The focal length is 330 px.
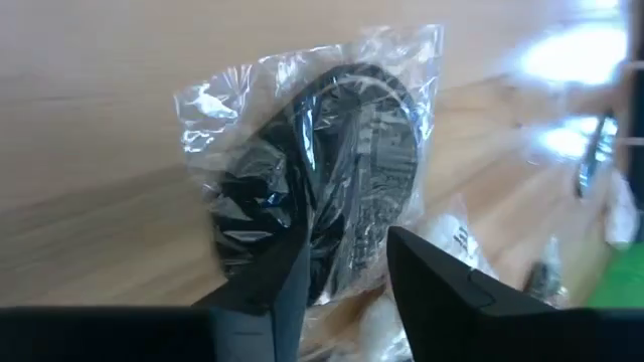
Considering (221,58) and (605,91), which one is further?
(605,91)

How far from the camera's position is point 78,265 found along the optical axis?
7.7 cm

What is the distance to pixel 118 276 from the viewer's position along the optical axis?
8.2 cm

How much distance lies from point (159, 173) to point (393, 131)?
87 mm

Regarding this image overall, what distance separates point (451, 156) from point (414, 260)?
109 millimetres

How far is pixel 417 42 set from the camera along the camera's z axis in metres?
0.145

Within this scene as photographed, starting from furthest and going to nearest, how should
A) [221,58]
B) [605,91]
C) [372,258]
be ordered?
[605,91]
[372,258]
[221,58]

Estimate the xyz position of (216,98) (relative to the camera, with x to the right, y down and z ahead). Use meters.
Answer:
(-0.031, -0.025, 0.093)

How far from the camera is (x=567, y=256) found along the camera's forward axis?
0.343 meters

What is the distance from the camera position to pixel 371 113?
0.407 feet

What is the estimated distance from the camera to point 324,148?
0.114 metres

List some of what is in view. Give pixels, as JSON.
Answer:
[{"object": "clear packet", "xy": [332, 162]}]

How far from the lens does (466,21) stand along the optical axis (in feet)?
0.553

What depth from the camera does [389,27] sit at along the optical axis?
133 millimetres

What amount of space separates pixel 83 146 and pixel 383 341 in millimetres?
129

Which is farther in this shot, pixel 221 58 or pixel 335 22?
pixel 335 22

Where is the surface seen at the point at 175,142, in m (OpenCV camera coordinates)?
(-0.040, -0.011, 0.087)

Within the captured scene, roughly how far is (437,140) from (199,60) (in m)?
0.119
